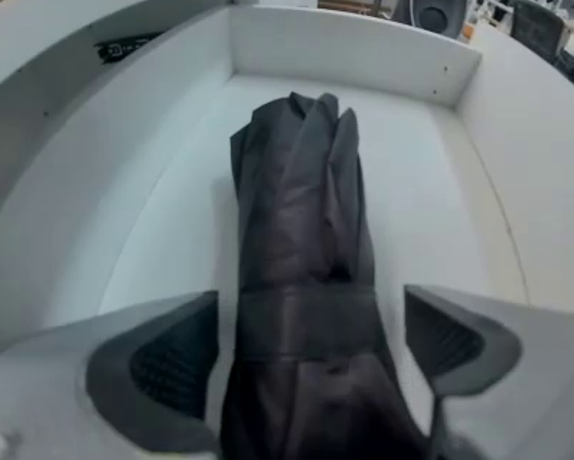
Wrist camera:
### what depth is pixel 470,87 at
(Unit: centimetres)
About 15.9 cm from the camera.

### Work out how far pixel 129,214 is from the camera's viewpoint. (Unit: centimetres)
Around 12.9 cm.

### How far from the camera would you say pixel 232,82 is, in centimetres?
Around 20.7 cm.

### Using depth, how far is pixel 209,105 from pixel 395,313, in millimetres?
~233 mm

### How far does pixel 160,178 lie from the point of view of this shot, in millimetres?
That's 152 mm.

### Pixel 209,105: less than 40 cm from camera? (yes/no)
yes

